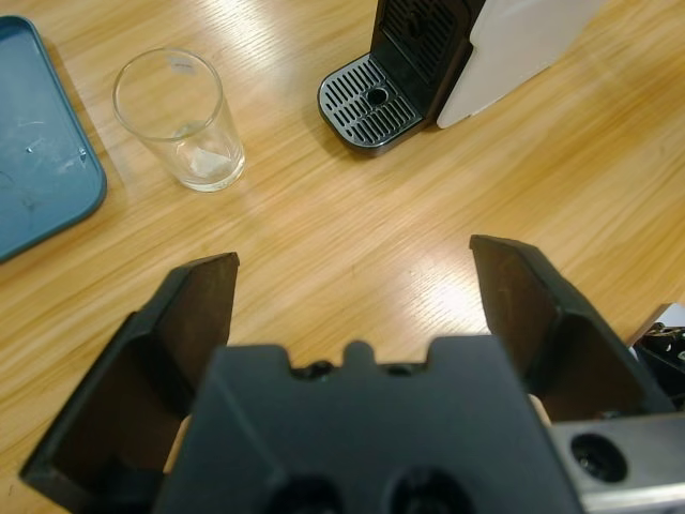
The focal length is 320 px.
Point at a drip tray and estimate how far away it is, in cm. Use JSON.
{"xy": [365, 107], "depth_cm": 29.1}
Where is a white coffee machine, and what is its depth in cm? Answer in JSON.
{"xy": [445, 58], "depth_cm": 23.3}
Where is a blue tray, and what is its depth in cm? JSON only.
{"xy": [54, 182], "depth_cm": 27.0}
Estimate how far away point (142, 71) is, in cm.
21.7
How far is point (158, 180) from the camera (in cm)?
28.3
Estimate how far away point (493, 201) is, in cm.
31.5
